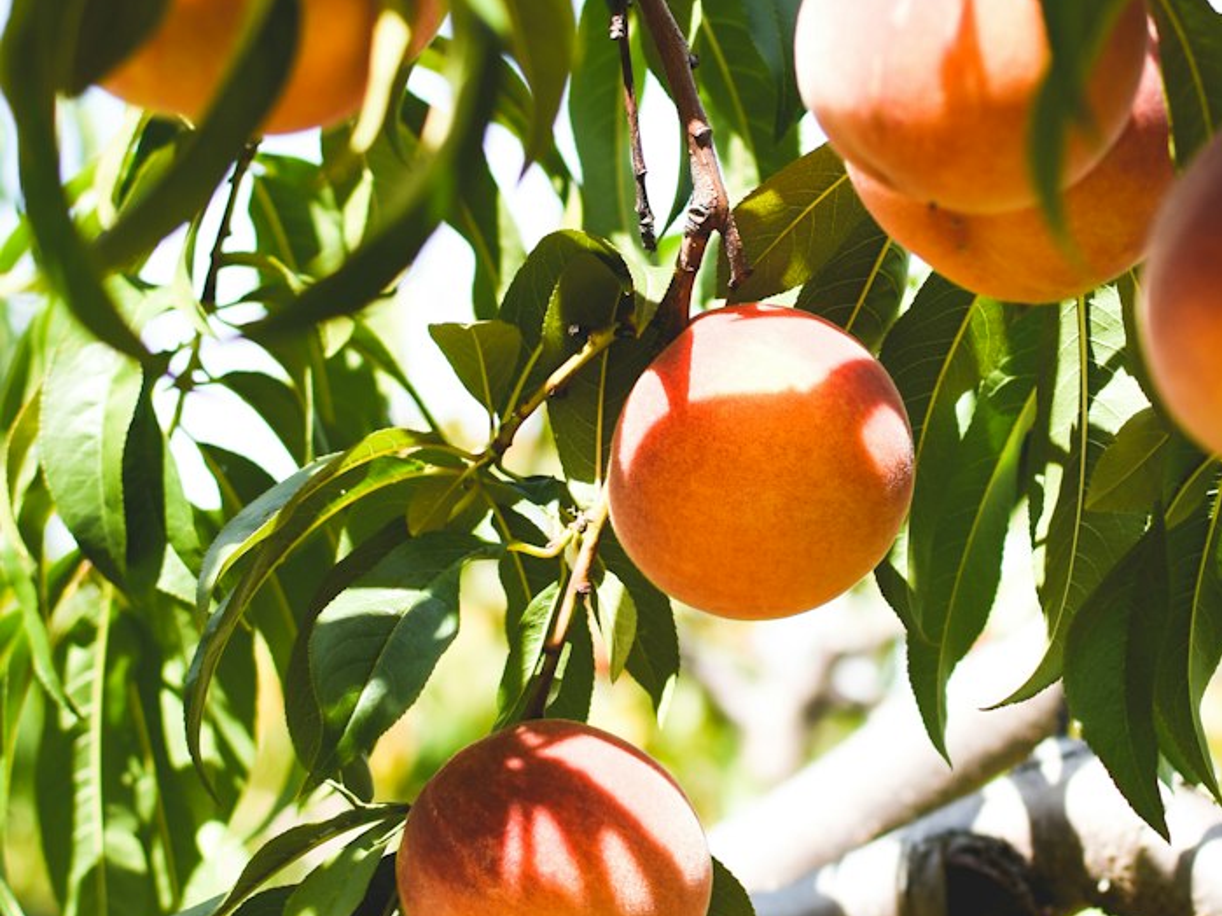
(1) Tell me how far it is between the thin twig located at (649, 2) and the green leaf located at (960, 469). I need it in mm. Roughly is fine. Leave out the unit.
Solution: 133
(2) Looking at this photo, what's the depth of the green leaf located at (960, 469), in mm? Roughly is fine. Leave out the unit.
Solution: 797
